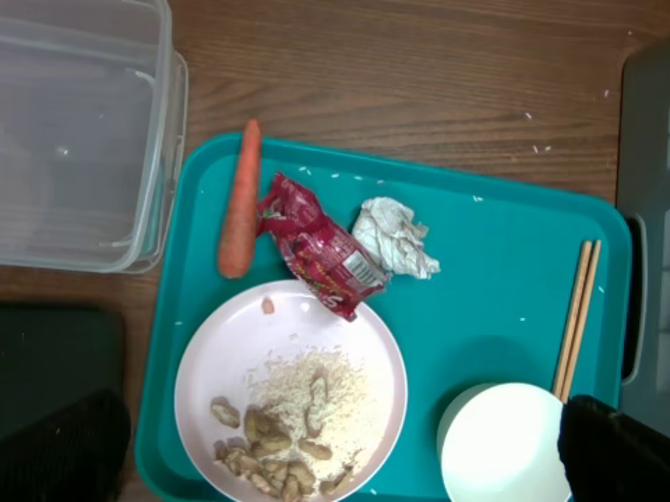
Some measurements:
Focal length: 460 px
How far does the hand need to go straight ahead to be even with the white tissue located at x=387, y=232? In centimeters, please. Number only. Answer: 26.3
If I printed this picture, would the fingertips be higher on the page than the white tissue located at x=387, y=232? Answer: no
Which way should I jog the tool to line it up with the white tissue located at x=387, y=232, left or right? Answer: right
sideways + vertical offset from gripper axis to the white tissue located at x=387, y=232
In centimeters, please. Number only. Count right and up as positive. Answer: (3.4, -7.4)
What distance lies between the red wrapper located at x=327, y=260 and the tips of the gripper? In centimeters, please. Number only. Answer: 28.0
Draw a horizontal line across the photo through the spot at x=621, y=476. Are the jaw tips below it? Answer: no
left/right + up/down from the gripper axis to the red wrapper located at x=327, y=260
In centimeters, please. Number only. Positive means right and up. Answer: (-1.5, -9.8)
